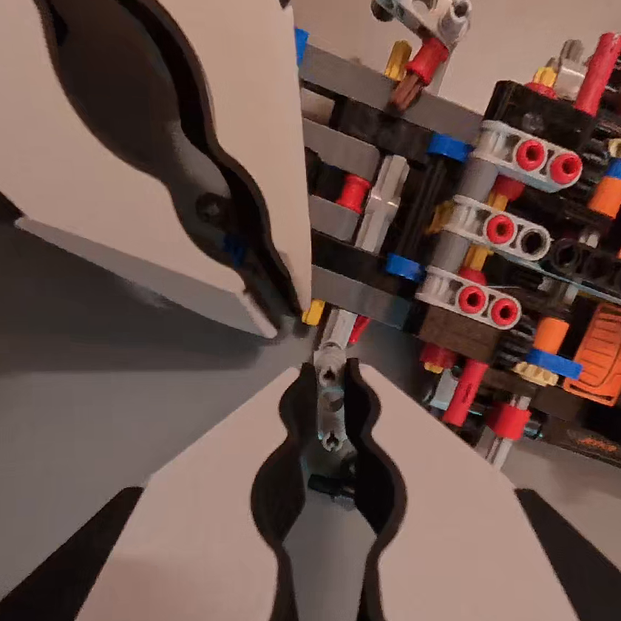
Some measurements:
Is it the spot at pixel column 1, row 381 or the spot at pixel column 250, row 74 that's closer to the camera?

The spot at pixel column 1, row 381 and the spot at pixel column 250, row 74 differ in depth, and the closer of them is the spot at pixel column 250, row 74.

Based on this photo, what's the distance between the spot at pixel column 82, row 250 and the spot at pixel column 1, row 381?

The estimated distance from the spot at pixel column 1, row 381 to the spot at pixel column 82, row 250 is 6.8 centimetres.

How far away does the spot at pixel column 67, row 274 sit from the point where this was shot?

In camera coordinates, the spot at pixel column 67, row 274 has a depth of 16.9 centimetres.

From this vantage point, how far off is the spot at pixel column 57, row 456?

The depth of the spot at pixel column 57, row 456 is 16.1 centimetres.

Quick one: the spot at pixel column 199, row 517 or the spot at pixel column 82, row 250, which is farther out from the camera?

Between the spot at pixel column 82, row 250 and the spot at pixel column 199, row 517, the greater distance from the camera belongs to the spot at pixel column 82, row 250.

